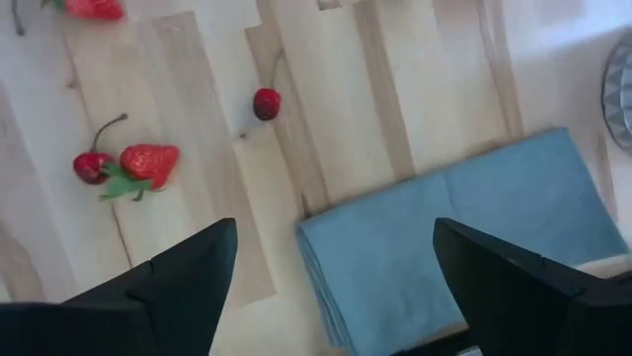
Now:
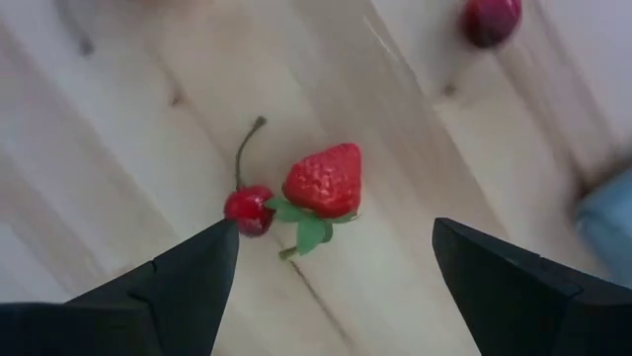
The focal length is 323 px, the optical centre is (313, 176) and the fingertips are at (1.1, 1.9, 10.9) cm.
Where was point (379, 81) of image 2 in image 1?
[205, 118]
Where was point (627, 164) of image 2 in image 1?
[332, 207]
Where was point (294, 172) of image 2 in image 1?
[127, 150]
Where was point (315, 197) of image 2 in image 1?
[131, 165]
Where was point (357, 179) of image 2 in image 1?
[168, 167]
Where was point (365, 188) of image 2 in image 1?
[176, 178]
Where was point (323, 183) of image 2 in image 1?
[138, 159]
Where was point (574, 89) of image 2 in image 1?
[311, 158]
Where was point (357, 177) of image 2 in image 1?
[168, 166]
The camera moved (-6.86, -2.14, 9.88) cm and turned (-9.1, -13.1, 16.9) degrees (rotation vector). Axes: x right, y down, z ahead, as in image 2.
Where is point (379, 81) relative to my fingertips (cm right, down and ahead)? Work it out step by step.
Match in image 1: (205, 118)
Lens distortion: small
Without the rotation = (205, 118) rotated by (9.1, 13.1, -16.9) degrees = (260, 91)
Parallax in x = 260 - 379 = -119 px
Pixels from centre = 260 - 313 = -53 px
Depth = (focal length × move right - pixels from centre × move ahead) / parallax = (323 × (-6.86) - (-53) × 9.88) / (-119) = (-2215.78 - (-523.64)) / (-119) = -1692.14 / (-119) = 14.2 cm
Right of the camera = (x - centre x) × depth / focal length = (379 - 313) × 14.2 / 323 = 2.9 cm
Down from the camera = (y - centre y) × depth / focal length = (81 - 176) × 14.2 / 323 = -4.2 cm
Offset = (right, down, depth) - fingertips = (2.9, -4.2, 14.2) - (1.1, 1.9, 10.9) = (1.8, -6.1, 3.3) cm
Would the fingertips close on that exact spot? no
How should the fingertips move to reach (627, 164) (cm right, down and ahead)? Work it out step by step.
Match in image 1: (332, 207)
Lens distortion: small
Without the rotation = (332, 207) rotated by (9.1, 13.1, -16.9) degrees = (408, 138)
Parallax in x = 408 - 627 = -219 px
Pixels from centre = 408 - 313 = 95 px
Depth = (focal length × move right - pixels from centre × move ahead) / parallax = (323 × (-6.86) - 95 × 9.88) / (-219) = (-2215.78 - 938.6) / (-219) = -3154.38 / (-219) = 14.4 cm
Right of the camera ≈ 14.2 cm
Down from the camera ≈ -0.5 cm
Offset = (right, down, depth) - fingertips = (14.2, -0.5, 14.4) - (1.1, 1.9, 10.9) = (13.1, -2.4, 3.5) cm
Would the fingertips close on that exact spot? no
